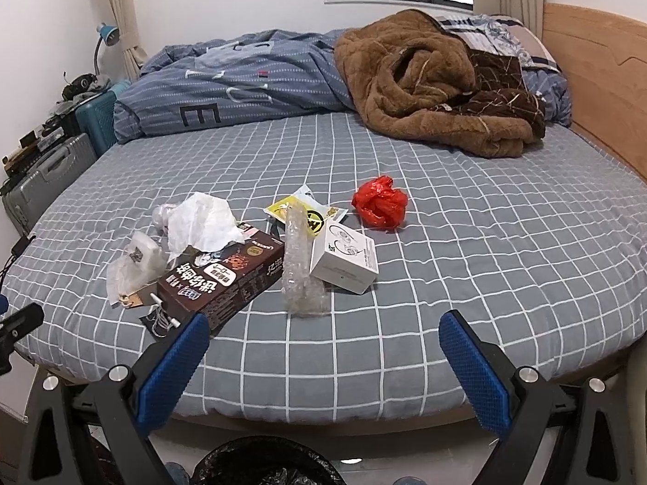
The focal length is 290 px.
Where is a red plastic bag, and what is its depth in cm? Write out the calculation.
Location: (380, 204)
Edges: (367, 182), (396, 226)
Span in pixels = sqrt((396 - 367)^2 + (226 - 182)^2) = 53 px
Actual span: about 7.8 cm
Distance from the camera = focal length * actual span / span in pixels = 290 * 7.8 / 53 = 42.7 cm
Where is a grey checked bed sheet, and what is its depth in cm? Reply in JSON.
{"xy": [554, 250], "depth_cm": 35.9}
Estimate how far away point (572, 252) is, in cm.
34.4
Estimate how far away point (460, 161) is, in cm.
60.5
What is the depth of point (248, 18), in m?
1.001
